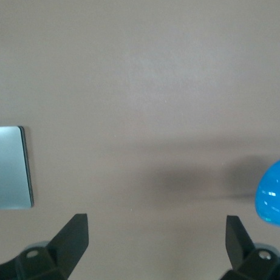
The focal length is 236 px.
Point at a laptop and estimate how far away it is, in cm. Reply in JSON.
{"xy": [4, 168], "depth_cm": 58.3}
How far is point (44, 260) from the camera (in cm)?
9.9
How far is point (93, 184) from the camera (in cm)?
58.9
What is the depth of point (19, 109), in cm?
56.9
